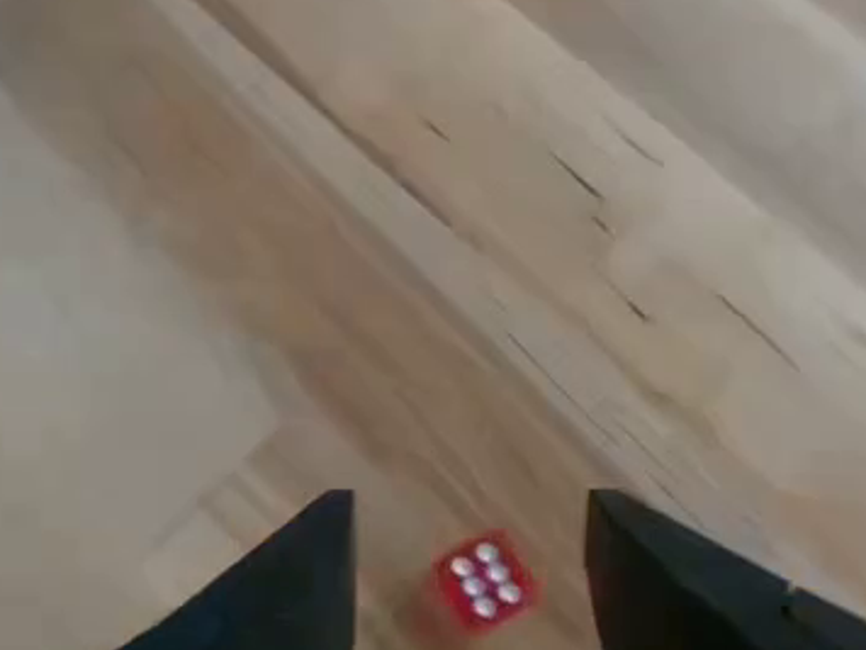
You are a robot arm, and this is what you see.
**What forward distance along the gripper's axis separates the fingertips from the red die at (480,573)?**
2.5 cm

